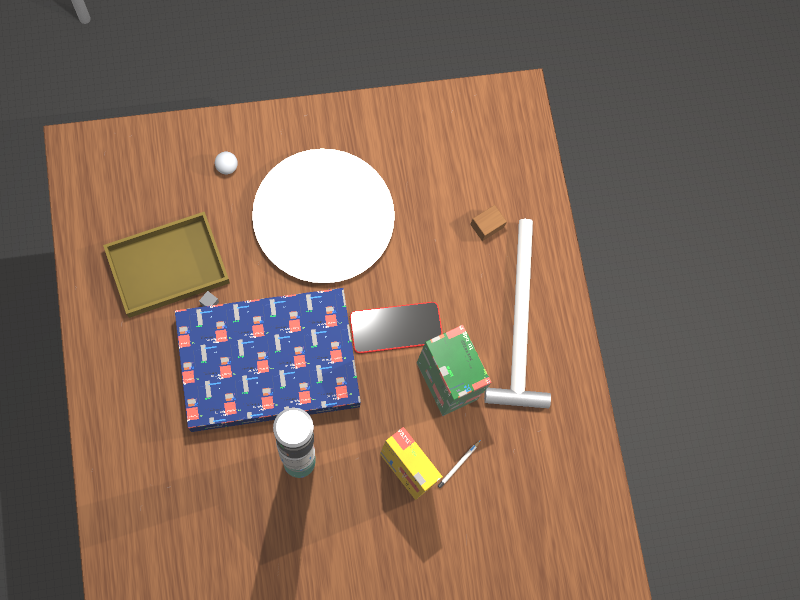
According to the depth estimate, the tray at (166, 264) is 1.9 m from the camera.
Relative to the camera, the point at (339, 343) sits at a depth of 1.9 m.
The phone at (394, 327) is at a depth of 1.9 m.
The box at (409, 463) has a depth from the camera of 1.7 m.
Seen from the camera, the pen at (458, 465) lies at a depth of 1.9 m.
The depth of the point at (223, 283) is 1.9 m.
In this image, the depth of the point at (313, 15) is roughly 2.9 m.
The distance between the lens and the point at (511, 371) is 1.9 m.
